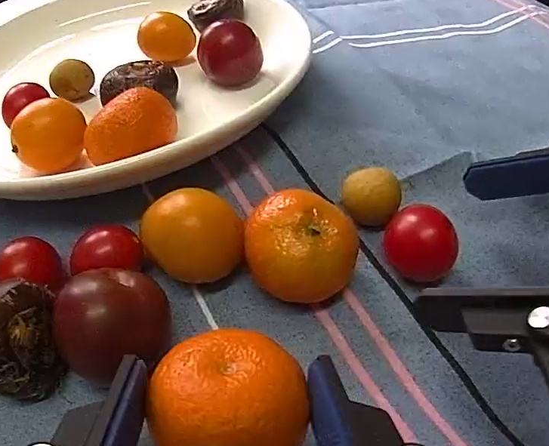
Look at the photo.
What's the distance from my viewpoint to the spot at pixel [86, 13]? 0.333 m
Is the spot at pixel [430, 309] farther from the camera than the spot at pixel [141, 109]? No
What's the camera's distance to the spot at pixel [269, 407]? 0.104 m
